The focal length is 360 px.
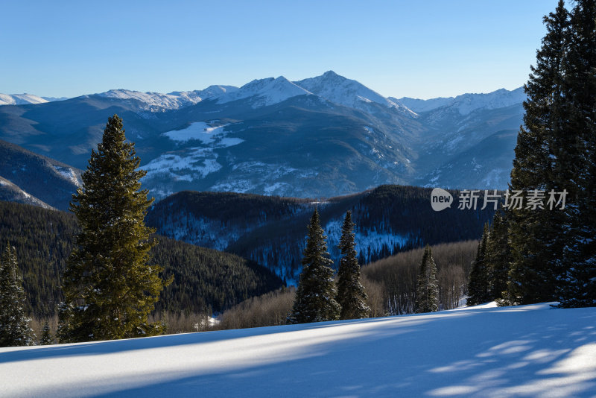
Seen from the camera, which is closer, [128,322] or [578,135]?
[578,135]

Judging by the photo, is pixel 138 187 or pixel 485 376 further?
pixel 138 187

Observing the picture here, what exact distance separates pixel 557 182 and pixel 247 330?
14257 mm

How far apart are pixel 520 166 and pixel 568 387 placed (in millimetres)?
19964

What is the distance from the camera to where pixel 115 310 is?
17.3m

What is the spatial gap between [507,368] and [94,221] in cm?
1817

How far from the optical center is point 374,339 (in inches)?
263

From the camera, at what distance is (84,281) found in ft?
56.6

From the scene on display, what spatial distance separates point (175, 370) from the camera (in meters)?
5.24

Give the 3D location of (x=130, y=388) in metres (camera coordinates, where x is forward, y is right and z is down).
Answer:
(4.45, -2.09, 2.37)

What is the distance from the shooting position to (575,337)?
573cm

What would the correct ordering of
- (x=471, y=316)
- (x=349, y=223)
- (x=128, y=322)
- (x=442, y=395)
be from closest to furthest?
1. (x=442, y=395)
2. (x=471, y=316)
3. (x=128, y=322)
4. (x=349, y=223)

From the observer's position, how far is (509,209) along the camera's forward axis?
2286cm

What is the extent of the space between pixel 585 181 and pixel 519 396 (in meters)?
12.2

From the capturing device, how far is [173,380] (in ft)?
15.5

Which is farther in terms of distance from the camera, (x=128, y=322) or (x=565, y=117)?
(x=128, y=322)

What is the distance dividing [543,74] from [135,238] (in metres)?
23.5

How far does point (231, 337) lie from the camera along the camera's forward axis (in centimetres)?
871

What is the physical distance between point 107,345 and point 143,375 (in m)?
4.17

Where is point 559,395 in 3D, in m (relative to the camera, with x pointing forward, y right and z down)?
(3.63, 2.67, 2.01)

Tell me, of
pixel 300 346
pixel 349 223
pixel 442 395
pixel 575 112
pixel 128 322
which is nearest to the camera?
pixel 442 395

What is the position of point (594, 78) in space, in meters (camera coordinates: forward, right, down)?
(13.14, 10.94, -4.45)

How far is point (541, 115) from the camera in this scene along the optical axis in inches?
770
